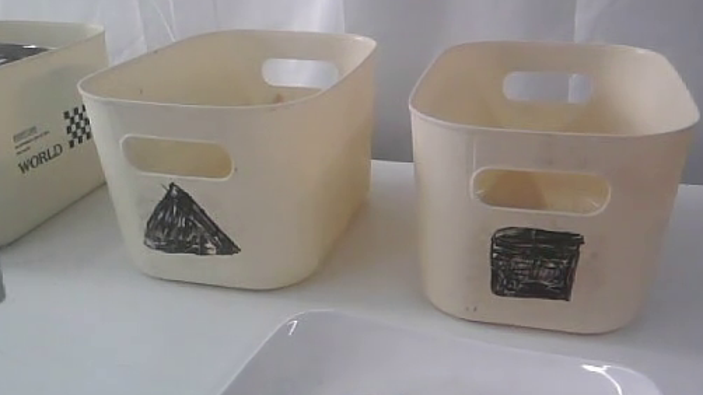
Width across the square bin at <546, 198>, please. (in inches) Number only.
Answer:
5.9
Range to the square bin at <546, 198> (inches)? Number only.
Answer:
18.3
